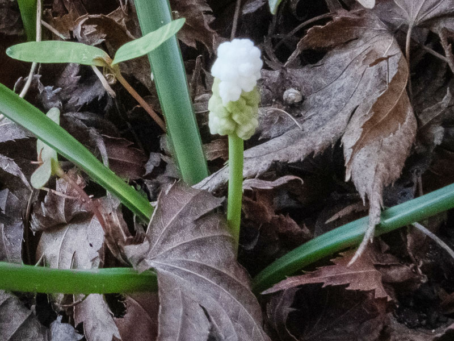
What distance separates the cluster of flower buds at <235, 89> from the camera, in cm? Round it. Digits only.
11
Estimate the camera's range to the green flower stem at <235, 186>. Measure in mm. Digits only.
128
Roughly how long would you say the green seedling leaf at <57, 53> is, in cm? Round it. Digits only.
2
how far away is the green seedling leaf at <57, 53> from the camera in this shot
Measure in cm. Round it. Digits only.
12
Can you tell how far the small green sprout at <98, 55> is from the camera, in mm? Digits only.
126
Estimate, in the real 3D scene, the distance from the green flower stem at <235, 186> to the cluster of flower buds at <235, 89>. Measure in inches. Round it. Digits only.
1
